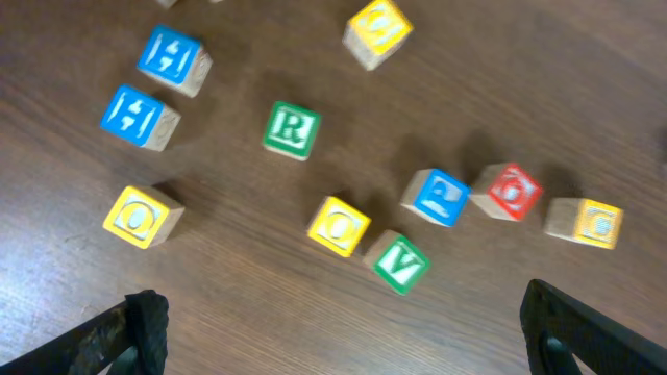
can u tell if the green cube seen at (293, 126) is left or right of gripper
=> left
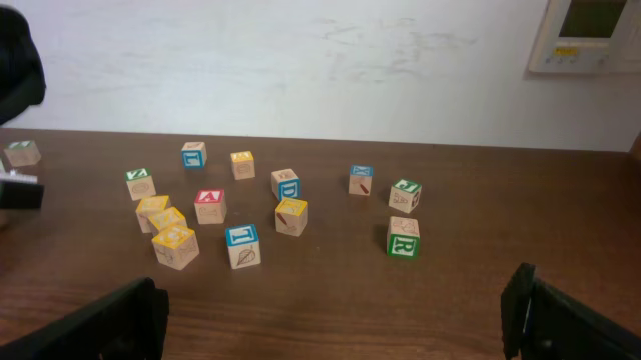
can u tell if the cube seen at (243, 246) is left or right of gripper
=> left
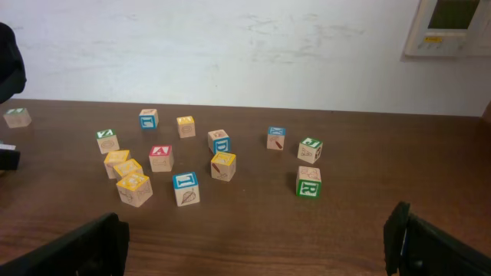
can u tell if the cube seen at (186, 190) is left or right of gripper
=> left
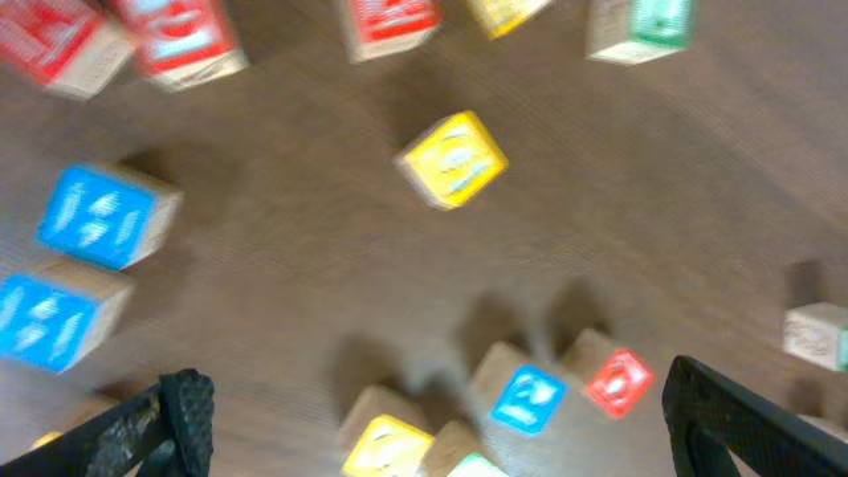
can u tell if the cube seen at (452, 160) is left or right of gripper
=> right
